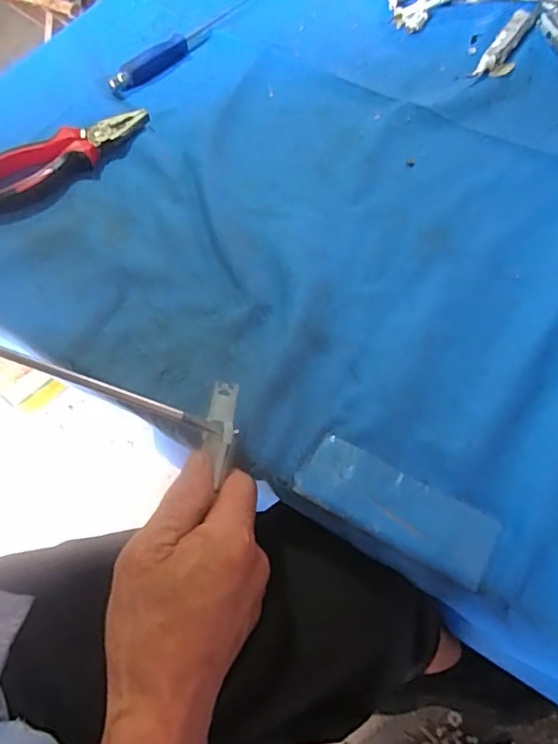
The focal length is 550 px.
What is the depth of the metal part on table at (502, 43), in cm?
53.3
